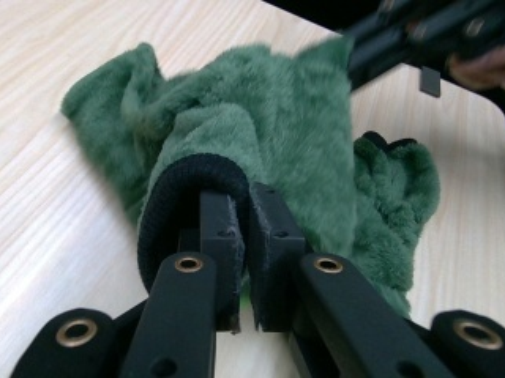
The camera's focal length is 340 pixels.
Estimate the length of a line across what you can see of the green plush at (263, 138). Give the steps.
True size ≈ 25.7 cm
Endpoints: (83, 77), (436, 198)
Size in pixels = sqrt((436 - 83)^2 + (198 - 77)^2) = 373 px
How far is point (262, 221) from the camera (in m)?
0.085
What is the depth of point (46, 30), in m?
0.296
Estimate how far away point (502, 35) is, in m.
0.161
